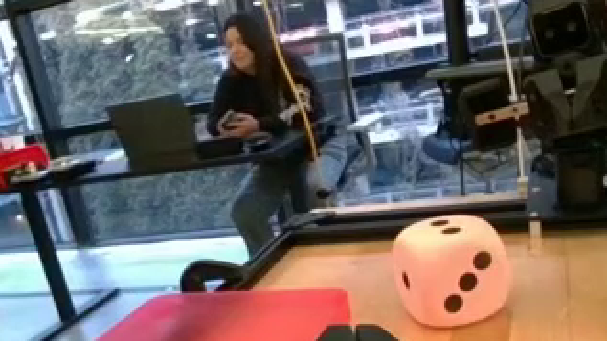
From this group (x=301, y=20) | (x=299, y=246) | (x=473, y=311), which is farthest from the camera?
(x=301, y=20)

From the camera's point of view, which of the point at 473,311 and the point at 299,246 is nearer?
the point at 473,311

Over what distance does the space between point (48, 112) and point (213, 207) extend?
100.6cm

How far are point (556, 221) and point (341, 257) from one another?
0.219m

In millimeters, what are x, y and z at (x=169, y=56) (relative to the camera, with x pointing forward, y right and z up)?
(3041, -646, 540)

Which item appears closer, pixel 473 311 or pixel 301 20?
pixel 473 311

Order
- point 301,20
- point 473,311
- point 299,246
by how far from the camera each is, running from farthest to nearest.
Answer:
point 301,20 → point 299,246 → point 473,311

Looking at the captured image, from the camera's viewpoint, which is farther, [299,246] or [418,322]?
[299,246]

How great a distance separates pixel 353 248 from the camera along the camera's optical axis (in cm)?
68.4

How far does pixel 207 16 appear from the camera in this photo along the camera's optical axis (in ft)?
9.680

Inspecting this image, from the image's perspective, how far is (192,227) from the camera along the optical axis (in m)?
3.214

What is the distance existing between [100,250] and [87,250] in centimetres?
10.5

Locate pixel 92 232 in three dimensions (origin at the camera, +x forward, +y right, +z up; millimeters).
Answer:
(3385, -1168, -346)

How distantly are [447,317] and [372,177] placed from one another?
246.1 cm

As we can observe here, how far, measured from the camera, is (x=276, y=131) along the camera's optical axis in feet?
6.826

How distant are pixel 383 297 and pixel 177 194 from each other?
2745 millimetres

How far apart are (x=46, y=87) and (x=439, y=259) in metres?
3.134

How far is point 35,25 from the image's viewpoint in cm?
315.5

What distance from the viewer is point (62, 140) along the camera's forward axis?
327.0cm

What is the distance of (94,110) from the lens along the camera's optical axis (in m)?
3.191

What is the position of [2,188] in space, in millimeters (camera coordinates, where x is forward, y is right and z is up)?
(2034, -1000, -61)

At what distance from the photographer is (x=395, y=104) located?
2.833m

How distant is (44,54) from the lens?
317.9 cm
